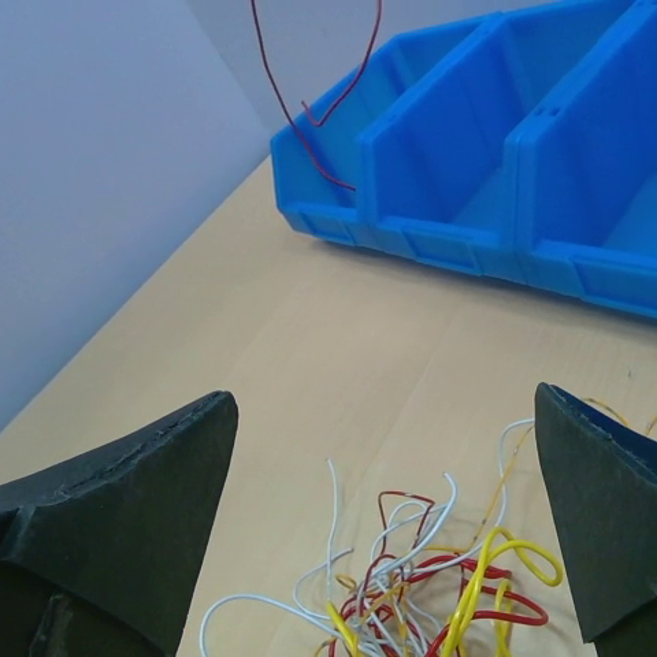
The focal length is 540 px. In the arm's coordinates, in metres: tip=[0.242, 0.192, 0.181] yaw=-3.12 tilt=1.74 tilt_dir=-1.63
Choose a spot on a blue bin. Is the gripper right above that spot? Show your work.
Blue bin: at (626, 156)
Spot straight below the gripper: (548, 625)
Error right in the picture ≈ 0.134 m
Error up in the picture ≈ 0.271 m
Picture right, in the arm's axes = (cos(yaw), sin(yaw)) = (cos(-3.12), sin(-3.12)) = (-1.000, -0.022)
Picture up, in the arm's axes = (-sin(yaw), cos(yaw)) = (0.022, -1.000)
Move = error right × picture right + error up × picture up = 0.134 × (-1.000, -0.022) + 0.271 × (0.022, -1.000) = (-0.128, -0.274) m
Goal = tip + move = (0.242, 0.192) + (-0.128, -0.274) = (0.114, -0.082) m
Length of the move = √((-0.128)² + (-0.274)²) = 0.302 m
Lined up (within 0.02 m)? 0.302 ≥ 0.02, so no
